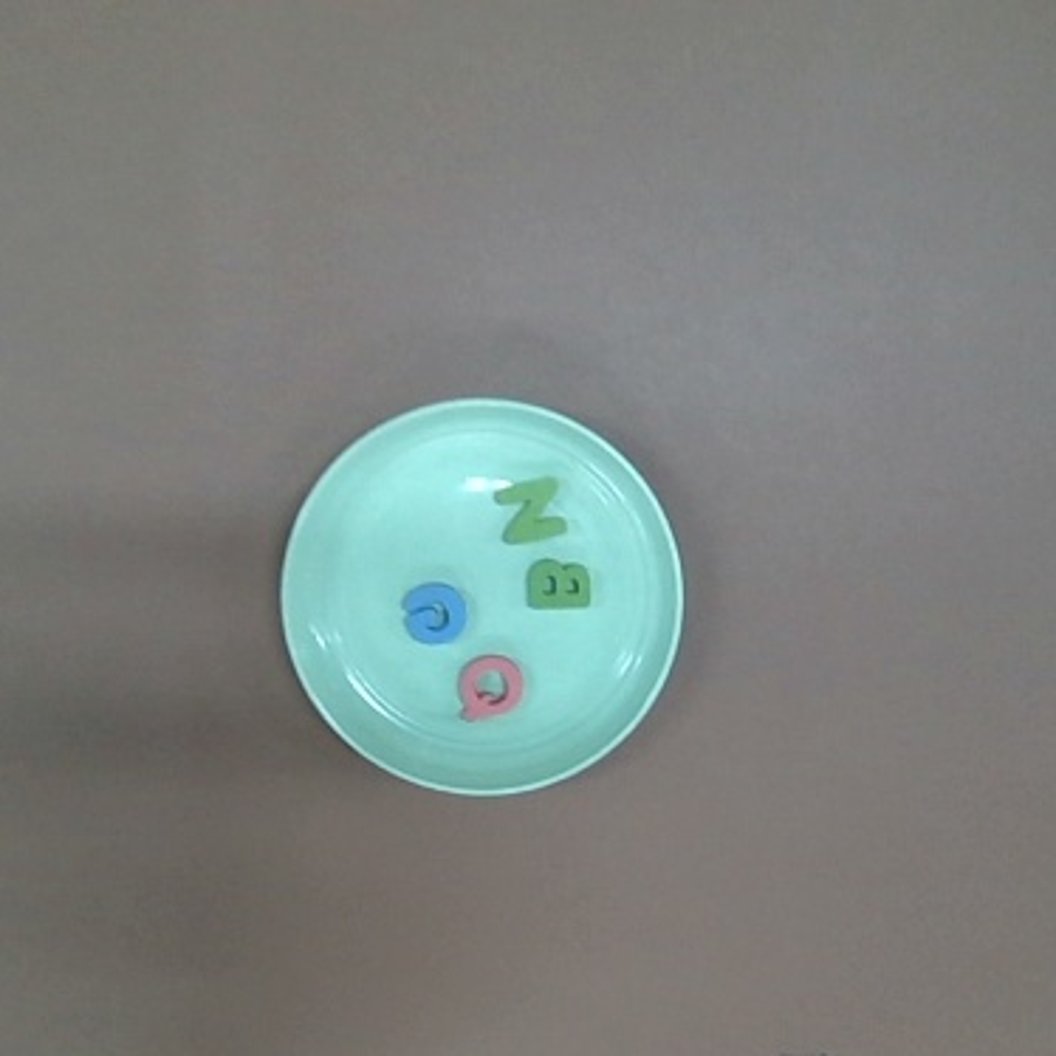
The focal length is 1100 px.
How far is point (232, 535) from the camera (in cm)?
55.2
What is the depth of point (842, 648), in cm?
57.0
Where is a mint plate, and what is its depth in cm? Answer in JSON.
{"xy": [365, 693], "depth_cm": 56.5}
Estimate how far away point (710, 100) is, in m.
0.507
